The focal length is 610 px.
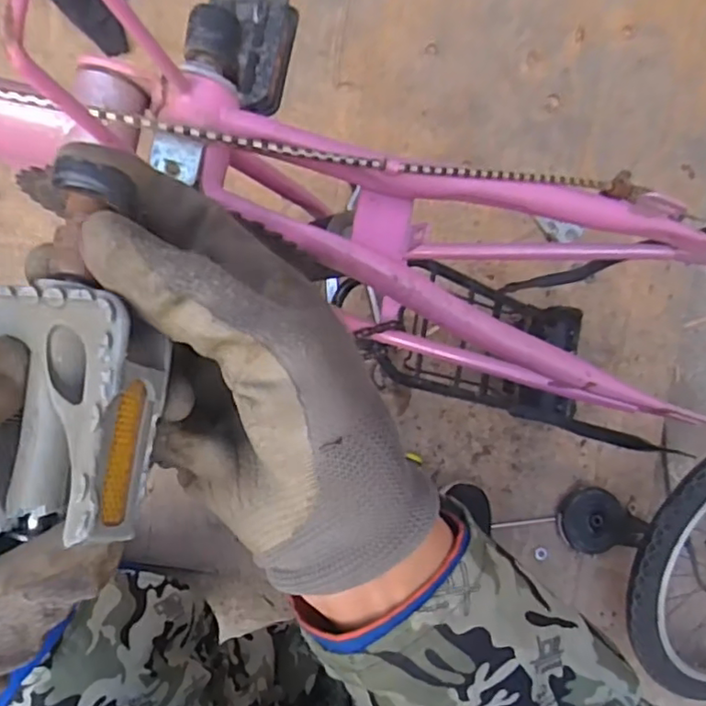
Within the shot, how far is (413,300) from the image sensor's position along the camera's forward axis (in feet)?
1.286

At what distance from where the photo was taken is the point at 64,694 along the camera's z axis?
363mm

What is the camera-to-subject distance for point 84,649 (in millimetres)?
379

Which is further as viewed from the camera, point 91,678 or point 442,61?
point 442,61

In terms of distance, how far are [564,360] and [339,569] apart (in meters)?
0.272

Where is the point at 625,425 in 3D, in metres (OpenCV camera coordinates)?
(0.420, 0.121, 0.930)

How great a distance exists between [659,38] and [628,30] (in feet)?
0.141

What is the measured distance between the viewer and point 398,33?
3.024 ft

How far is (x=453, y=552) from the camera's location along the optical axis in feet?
0.754

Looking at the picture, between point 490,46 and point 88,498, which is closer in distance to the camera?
point 88,498

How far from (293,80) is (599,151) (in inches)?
17.47

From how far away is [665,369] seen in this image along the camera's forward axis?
942 millimetres

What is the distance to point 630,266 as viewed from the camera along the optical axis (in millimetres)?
942

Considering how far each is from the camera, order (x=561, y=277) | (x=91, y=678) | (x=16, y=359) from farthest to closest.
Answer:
(x=561, y=277) → (x=91, y=678) → (x=16, y=359)

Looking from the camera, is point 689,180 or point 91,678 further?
point 689,180

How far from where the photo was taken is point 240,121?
0.354 meters

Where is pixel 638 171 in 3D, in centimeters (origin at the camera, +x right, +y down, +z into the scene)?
(42.3, -25.3, 96.2)

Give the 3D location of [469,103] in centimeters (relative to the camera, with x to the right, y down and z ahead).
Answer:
(16.5, -33.4, 93.3)

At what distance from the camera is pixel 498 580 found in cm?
23.9

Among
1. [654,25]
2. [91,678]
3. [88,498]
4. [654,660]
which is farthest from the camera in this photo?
[654,25]

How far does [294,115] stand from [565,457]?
63.3cm

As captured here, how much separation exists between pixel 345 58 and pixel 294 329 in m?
0.824

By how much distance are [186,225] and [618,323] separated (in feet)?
2.727
